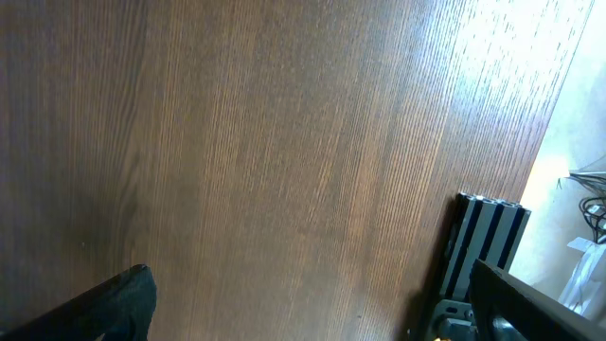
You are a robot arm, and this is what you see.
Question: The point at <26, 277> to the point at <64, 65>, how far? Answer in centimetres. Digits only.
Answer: 24.3

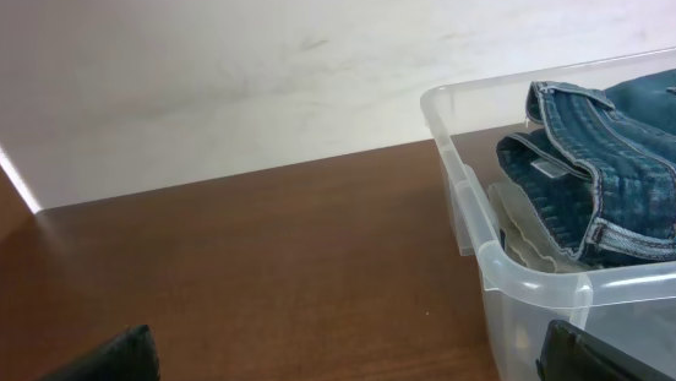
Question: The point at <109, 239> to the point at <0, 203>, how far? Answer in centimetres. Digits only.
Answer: 24.5

